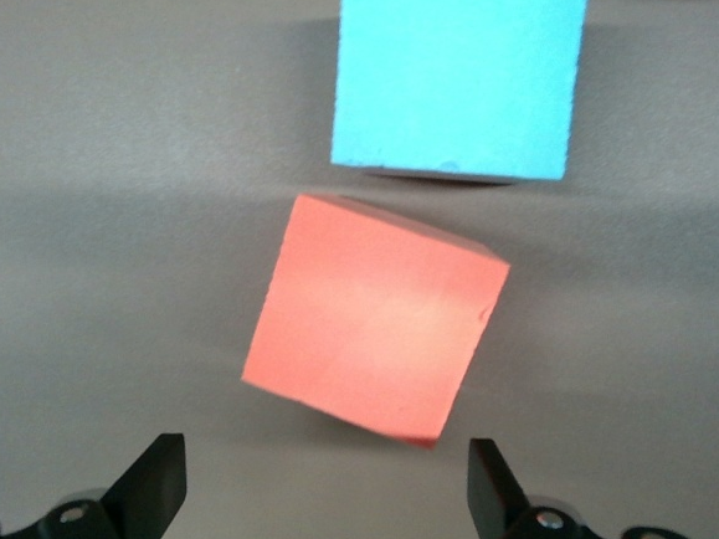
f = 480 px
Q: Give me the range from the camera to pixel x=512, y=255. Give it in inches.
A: 7.4
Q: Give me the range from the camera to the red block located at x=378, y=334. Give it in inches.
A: 5.4
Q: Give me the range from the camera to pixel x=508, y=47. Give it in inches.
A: 4.8
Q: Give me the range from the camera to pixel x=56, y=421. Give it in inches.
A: 8.9
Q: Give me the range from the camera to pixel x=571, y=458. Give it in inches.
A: 7.7
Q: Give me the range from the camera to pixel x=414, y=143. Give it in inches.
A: 5.0
